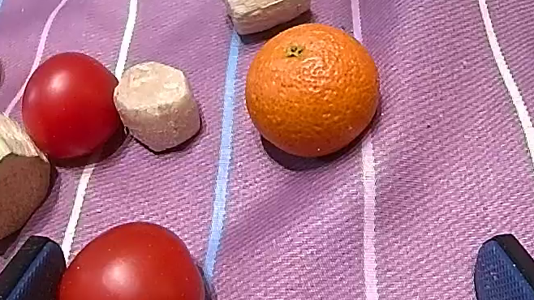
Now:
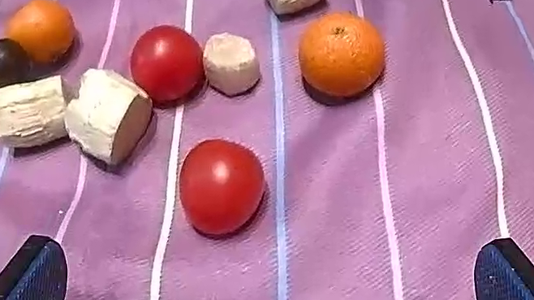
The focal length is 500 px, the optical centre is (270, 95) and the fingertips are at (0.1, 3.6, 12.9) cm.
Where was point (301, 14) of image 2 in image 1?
[273, 32]
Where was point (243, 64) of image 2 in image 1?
[165, 107]
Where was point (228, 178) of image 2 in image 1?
[123, 282]
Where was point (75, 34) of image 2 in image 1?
out of view
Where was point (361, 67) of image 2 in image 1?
[330, 108]
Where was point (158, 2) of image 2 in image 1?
[95, 22]
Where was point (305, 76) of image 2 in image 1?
[255, 123]
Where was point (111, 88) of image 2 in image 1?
out of view
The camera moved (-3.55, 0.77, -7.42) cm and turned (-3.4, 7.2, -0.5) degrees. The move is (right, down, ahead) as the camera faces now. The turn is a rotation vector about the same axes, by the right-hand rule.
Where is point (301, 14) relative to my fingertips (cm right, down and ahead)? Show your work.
Same point in image 1: (273, 32)
Lens distortion: small
Without the rotation = (273, 32) rotated by (3.4, -7.2, 0.5) degrees = (210, 1)
Parallax in x = 210 − 301 = -91 px
Pixels from centre = 210 − 270 = -60 px
Depth = (focal length × move right − pixels from centre × move ahead) ÷ parallax = (500 × (-3.55) − (-60) × (-7.42)) ÷ (-91) = (-1775 − 445.2) ÷ (-91) = -2220.2 ÷ (-91) = 24.4 cm
Right of the camera = (x − centre x) × depth ÷ focal length = (301 − 270) × 24.4 ÷ 500 = 1.5 cm
Down from the camera = (y − centre y) × depth ÷ focal length = (14 − 95) × 24.4 ÷ 500 = -4.0 cm
From the fingertips = (right, down, depth) − fingertips = (1.5, -4.0, 24.4) − (0.1, 3.6, 12.9) = (1.4, -7.6, 11.5) cm
Between the fingers? no
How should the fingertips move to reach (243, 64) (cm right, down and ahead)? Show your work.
Same point in image 1: (165, 107)
Lens distortion: small
Without the rotation = (165, 107) rotated by (3.4, -7.2, 0.5) degrees = (97, 76)
Parallax in x = 97 − 243 = -146 px
Pixels from centre = 97 − 270 = -173 px
Depth = (focal length × move right − pixels from centre × move ahead) ÷ parallax = (500 × (-3.55) − (-173) × (-7.42)) ÷ (-146) = (-1775 − 1283.66) ÷ (-146) = -3058.66 ÷ (-146) = 20.9 cm
Right of the camera = (x − centre x) × depth ÷ focal length = (243 − 270) × 20.9 ÷ 500 = -1.1 cm
Down from the camera = (y − centre y) × depth ÷ focal length = (64 − 95) × 20.9 ÷ 500 = -1.3 cm
From the fingertips = (right, down, depth) − fingertips = (-1.1, -1.3, 20.9) − (0.1, 3.6, 12.9) = (-1.2, -4.9, 8.0) cm
Between the fingers? no
